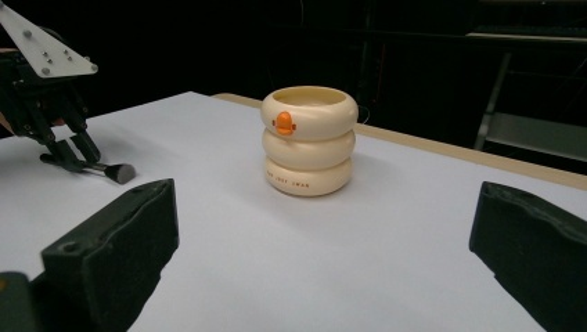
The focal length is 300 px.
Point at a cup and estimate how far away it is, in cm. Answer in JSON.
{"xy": [309, 114], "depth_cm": 27.7}
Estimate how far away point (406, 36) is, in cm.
106.1
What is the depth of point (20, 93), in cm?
32.1
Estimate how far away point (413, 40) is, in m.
1.06
